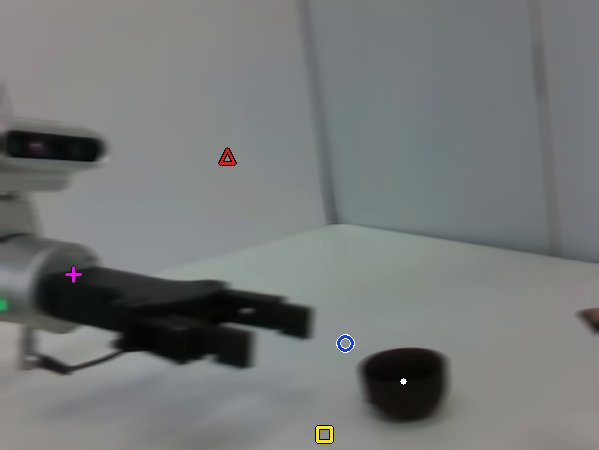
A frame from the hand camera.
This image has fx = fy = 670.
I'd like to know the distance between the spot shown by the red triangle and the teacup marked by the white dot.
about 55.9 centimetres
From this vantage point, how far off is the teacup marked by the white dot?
about 40.4 centimetres
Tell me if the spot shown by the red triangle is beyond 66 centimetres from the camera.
yes
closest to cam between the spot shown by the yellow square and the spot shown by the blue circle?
the spot shown by the yellow square
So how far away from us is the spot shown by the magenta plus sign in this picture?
about 42.4 centimetres
